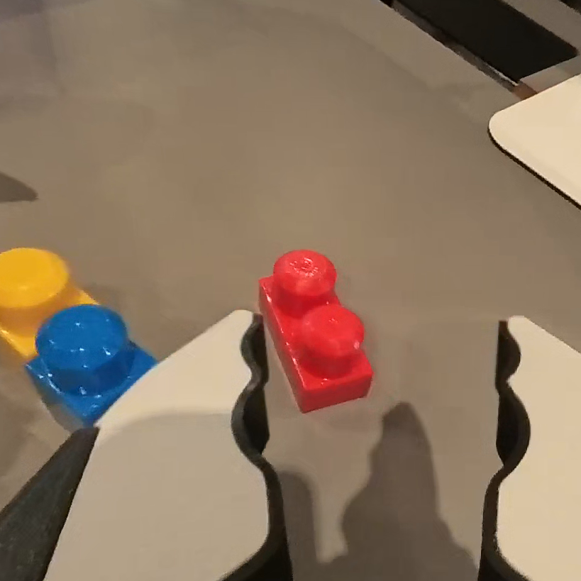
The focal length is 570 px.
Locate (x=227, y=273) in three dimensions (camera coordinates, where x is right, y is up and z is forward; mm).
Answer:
(-28, 6, 296)

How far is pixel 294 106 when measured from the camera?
395 millimetres

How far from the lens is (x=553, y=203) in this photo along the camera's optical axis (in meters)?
0.352

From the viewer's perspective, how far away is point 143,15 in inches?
17.68

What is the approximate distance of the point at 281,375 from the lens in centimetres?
25.7

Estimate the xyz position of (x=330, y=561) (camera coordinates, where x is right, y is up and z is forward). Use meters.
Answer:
(0.016, -0.102, 0.203)

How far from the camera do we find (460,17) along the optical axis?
0.502 meters

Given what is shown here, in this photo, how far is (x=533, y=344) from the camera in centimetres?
10.5

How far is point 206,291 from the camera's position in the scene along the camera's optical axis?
0.943ft

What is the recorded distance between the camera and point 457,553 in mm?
205

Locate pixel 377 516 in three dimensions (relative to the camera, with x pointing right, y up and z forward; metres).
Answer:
(0.035, -0.090, 0.215)

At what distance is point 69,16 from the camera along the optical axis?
1.438 feet
